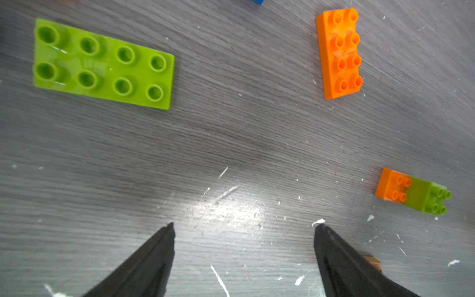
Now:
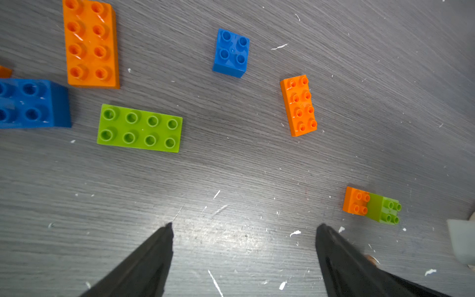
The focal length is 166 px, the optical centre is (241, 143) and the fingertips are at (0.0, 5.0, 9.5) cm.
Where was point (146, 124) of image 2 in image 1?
[114, 60]
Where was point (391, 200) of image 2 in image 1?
[441, 186]
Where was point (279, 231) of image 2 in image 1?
[299, 219]
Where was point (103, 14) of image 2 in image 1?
out of view
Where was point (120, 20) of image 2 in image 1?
out of view
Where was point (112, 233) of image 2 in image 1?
[76, 221]
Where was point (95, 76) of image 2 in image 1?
out of view
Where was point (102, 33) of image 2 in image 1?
out of view
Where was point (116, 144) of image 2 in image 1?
[68, 89]
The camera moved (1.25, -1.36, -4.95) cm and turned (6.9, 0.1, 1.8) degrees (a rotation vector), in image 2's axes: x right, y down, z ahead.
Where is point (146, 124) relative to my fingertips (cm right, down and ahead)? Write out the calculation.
In image 1: (114, 60)
Lens distortion: small
Corrected for the turn = (114, 60) rotated by (-6.9, -0.1, -1.8) degrees = (118, 87)
Shift in y = 87 − 124 = -37 px
Pixels from centre = 87 − 143 = -56 px
Depth = (focal length × move down − pixels from centre × move ahead) ÷ shift = (166 × (-1.36) − (-56) × (-4.95)) ÷ (-37) = (-225.76 − 277.2) ÷ (-37) = -502.96 ÷ (-37) = 13.6 cm
Right of the camera ≈ -7.8 cm
Down from the camera ≈ -1.4 cm
From the fingertips = (right, down, depth) − fingertips = (-7.8, -1.4, 13.6) − (0.0, 5.0, 9.5) = (-7.8, -6.4, 4.1) cm
Between the fingers? no
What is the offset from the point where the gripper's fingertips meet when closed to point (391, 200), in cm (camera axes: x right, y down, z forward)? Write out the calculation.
In image 1: (441, 186)
Lens distortion: small
Corrected for the turn = (441, 186) rotated by (-6.9, -0.1, -1.8) degrees = (449, 201)
Shift in x = 449 − 391 = 58 px
Pixels from centre = 449 − 241 = 208 px
Depth = (focal length × move right − pixels from centre × move ahead) ÷ shift = (166 × 1.25 − 208 × (-4.95)) ÷ 58 = (207.5 − (-1029.6)) ÷ 58 = 1237.1 ÷ 58 = 21.3 cm
Right of the camera ≈ 19.3 cm
Down from the camera ≈ 6.9 cm
From the fingertips = (right, down, depth) − fingertips = (19.3, 6.9, 21.3) − (0.0, 5.0, 9.5) = (19.3, 1.9, 11.8) cm
Between the fingers? no
